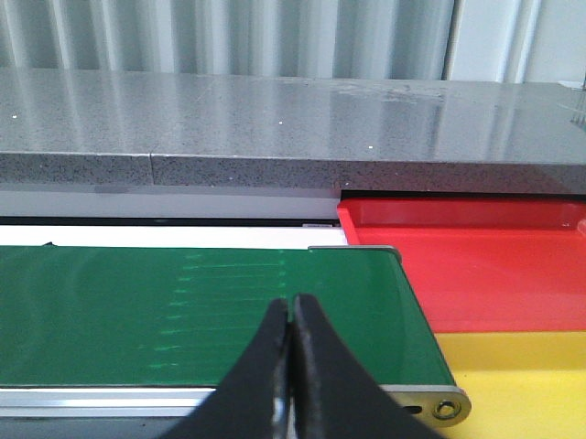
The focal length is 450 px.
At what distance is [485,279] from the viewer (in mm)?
462

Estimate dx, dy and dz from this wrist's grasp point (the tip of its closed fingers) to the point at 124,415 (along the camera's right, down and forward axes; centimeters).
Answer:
(-9.4, 8.1, 13.2)

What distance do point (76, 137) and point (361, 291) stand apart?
16.43 inches

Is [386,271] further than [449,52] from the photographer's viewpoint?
No

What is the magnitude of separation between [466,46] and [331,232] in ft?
2.27

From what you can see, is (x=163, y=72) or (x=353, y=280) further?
(x=163, y=72)

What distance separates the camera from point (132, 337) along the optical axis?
0.28 meters

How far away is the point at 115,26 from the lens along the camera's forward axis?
101.7 centimetres

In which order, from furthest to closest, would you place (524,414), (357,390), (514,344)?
(514,344) → (524,414) → (357,390)

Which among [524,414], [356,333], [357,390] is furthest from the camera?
[524,414]

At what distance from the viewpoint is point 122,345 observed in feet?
0.90

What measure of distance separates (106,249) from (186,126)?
11.34 inches

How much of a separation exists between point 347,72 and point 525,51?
39.0 cm

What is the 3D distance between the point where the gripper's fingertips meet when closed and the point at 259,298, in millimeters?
205

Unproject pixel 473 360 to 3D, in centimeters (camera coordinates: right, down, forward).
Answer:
(14.1, 11.7, 34.8)

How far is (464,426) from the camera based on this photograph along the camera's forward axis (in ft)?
0.99

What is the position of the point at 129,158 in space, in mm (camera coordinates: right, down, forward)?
(-180, -56, 508)

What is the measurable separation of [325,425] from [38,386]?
23.8 cm

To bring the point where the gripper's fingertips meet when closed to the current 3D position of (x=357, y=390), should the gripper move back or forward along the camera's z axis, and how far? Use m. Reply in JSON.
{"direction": "back", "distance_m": 0.044}

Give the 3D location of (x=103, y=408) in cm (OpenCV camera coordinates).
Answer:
(-10.1, 10.8, 24.6)

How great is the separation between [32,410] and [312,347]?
9.00 inches

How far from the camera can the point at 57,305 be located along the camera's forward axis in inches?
12.01

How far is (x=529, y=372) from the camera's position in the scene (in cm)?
34.8

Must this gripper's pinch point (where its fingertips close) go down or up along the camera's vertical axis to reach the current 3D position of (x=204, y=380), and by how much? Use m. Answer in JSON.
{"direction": "down", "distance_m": 0.063}

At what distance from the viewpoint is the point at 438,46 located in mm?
1016

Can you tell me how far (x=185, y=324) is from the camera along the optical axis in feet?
0.96

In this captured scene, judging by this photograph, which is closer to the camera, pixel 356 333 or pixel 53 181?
pixel 356 333
